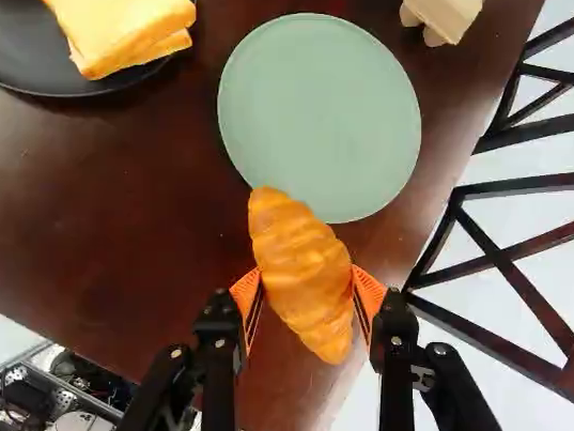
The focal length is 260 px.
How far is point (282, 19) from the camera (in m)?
0.30
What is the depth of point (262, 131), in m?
0.30
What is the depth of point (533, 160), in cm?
140.3
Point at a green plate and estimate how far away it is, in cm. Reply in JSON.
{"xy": [317, 108], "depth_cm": 31.5}
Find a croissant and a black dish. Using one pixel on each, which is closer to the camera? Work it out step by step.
Croissant: pixel (292, 243), depth ≈ 16.7 cm
Black dish: pixel (56, 85), depth ≈ 24.4 cm
Comparison: 16.7 < 24.4
Closer to the camera: croissant
